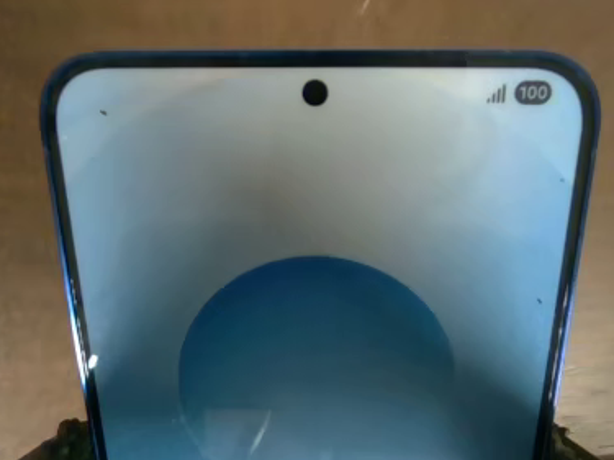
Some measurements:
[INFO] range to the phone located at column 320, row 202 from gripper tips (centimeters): 4.8
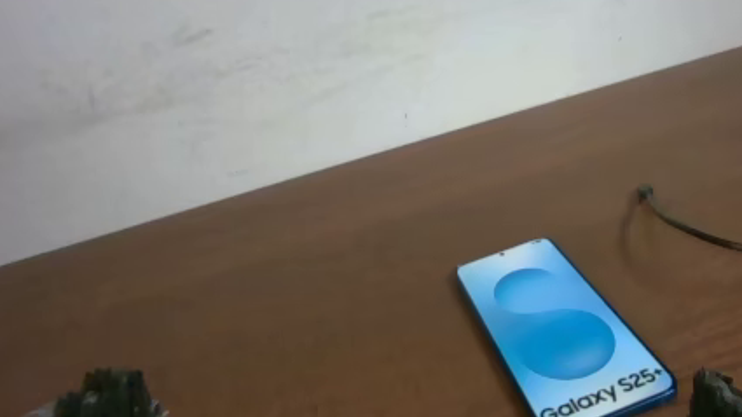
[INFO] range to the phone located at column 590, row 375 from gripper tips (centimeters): 23.0
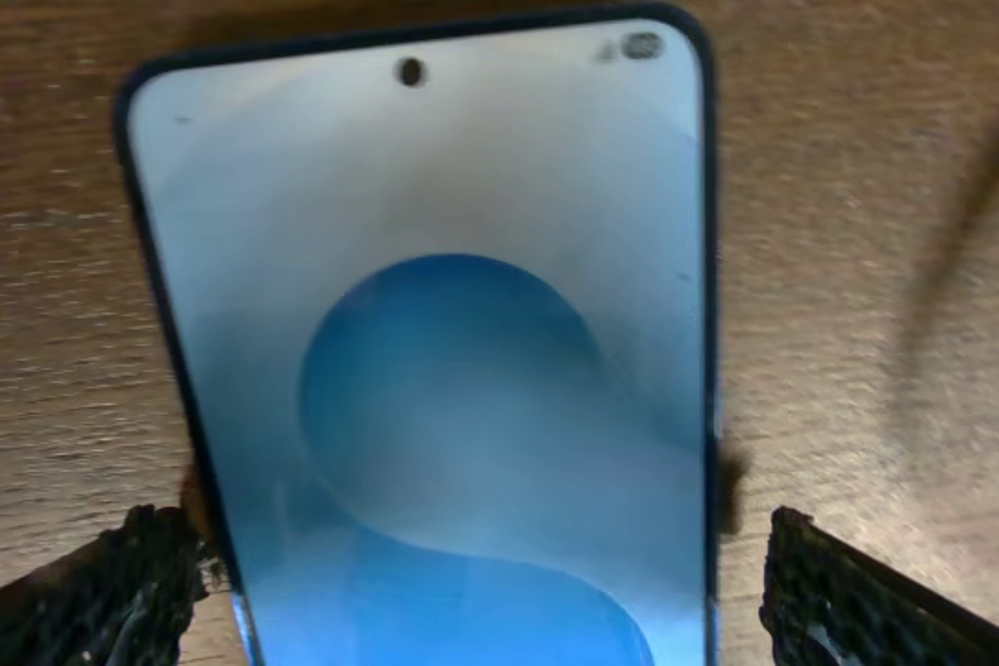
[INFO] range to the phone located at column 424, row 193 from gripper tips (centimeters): 5.5
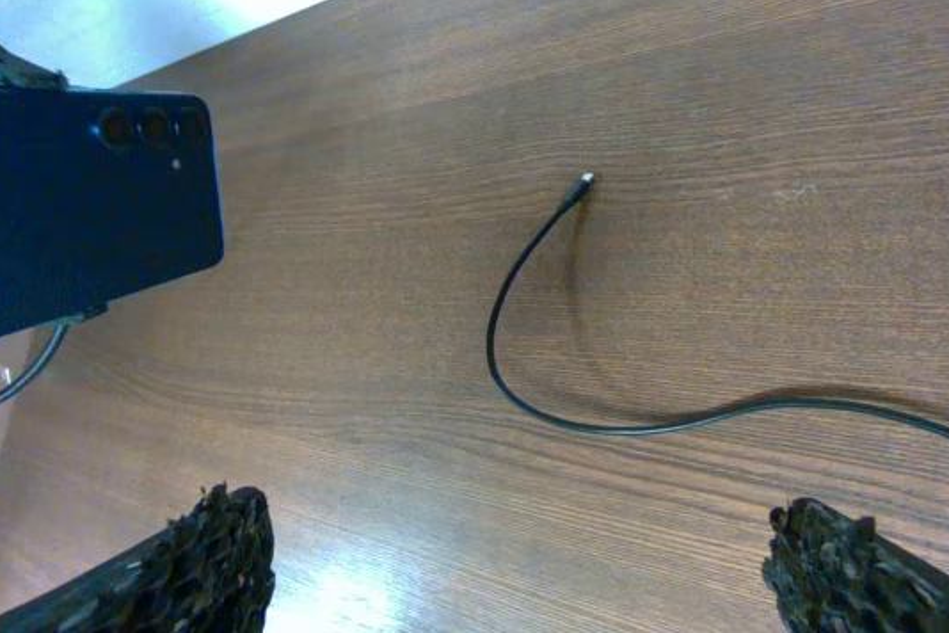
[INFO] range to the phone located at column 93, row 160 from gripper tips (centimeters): 18.1
